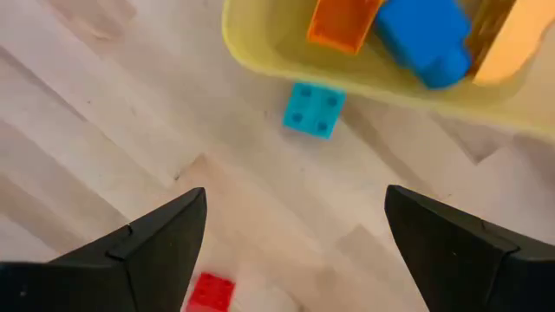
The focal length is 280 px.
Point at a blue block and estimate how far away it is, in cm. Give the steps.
Pixel: (316, 102)
Edge pixels: (290, 101), (338, 117)
Apparent span = sqrt((338 - 290)^2 + (117 - 101)^2) = 51 px
Real span ≈ 3.1 cm
Distance = focal length * real span / apparent span = 280 * 3.1 / 51 = 17.0 cm
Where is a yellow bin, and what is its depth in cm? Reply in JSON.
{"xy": [264, 24], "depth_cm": 18.0}
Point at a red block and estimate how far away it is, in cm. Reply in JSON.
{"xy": [212, 293], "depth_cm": 22.4}
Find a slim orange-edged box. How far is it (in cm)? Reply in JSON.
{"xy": [343, 17], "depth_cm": 15.4}
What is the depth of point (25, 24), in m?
0.193
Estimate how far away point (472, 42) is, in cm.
16.0
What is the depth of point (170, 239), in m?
0.076
